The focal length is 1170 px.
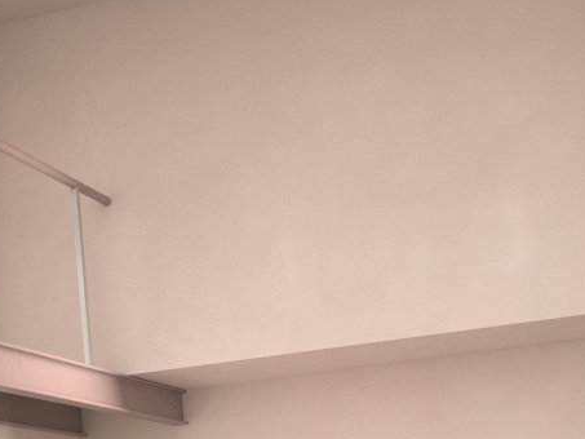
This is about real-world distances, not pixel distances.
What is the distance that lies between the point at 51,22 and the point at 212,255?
5.39ft

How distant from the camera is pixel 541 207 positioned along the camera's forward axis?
19.5 ft

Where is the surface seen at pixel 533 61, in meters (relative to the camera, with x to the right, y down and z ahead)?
(1.19, -0.75, 6.14)

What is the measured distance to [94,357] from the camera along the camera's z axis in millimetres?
6675

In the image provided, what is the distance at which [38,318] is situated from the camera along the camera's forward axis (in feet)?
22.5

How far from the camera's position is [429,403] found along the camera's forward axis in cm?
660

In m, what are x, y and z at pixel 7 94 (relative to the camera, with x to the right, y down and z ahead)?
(-1.57, -0.63, 7.25)

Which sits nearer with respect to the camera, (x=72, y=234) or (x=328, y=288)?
(x=328, y=288)

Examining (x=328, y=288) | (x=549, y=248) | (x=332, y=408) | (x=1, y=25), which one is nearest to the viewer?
(x=549, y=248)

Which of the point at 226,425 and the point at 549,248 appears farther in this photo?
the point at 226,425

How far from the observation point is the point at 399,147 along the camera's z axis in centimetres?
630

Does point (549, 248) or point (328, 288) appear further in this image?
point (328, 288)

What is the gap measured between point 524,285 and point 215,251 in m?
1.69

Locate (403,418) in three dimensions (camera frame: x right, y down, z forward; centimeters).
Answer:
(62, 108, 664)

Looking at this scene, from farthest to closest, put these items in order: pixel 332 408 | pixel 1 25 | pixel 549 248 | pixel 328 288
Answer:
pixel 1 25 > pixel 332 408 > pixel 328 288 > pixel 549 248

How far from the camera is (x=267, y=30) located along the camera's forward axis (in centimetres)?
673

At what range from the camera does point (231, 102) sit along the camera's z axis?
6.71 meters

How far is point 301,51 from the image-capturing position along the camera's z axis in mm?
6629

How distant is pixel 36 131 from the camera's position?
7.13m

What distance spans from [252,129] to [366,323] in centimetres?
121

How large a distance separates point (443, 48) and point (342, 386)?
1875 mm

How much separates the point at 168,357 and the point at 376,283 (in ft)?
4.01

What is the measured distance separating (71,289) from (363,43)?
2050 mm
